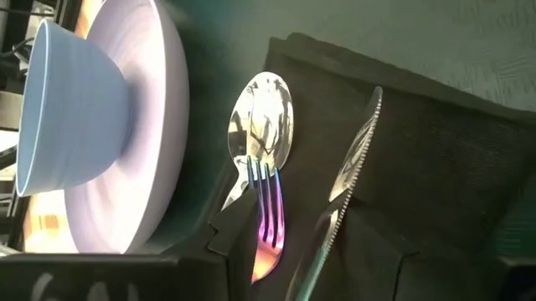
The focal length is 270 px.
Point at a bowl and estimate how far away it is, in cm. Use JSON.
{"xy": [73, 129], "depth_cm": 19.5}
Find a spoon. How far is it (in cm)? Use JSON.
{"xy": [261, 122], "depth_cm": 14.1}
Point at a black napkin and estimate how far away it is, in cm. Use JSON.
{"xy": [449, 166], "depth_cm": 9.4}
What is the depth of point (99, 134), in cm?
21.4
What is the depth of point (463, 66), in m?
0.10
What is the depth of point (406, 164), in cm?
10.3
